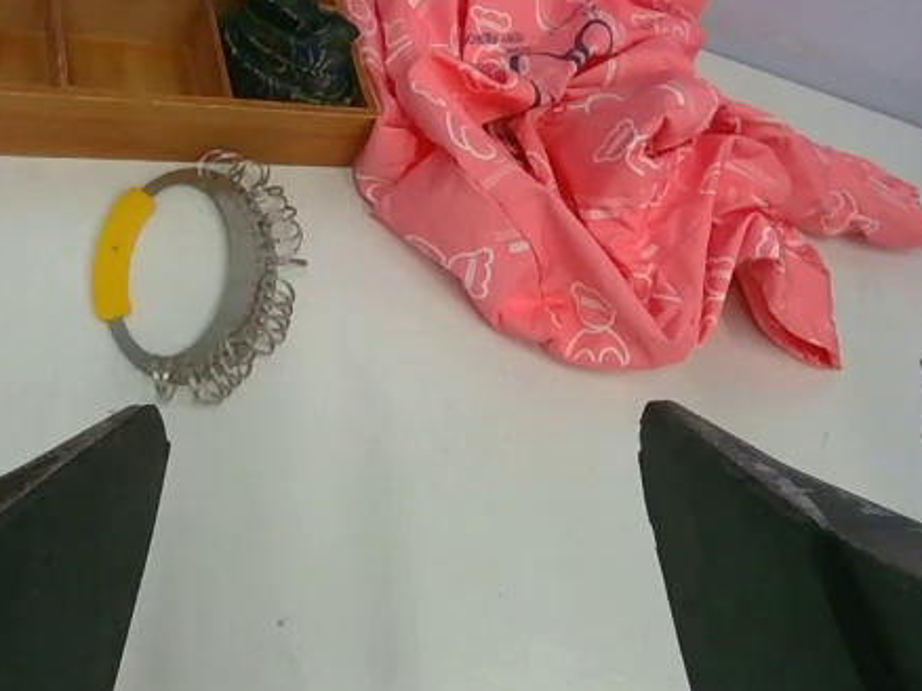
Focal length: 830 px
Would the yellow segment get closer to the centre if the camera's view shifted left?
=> yes
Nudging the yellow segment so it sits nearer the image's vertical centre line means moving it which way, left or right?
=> right
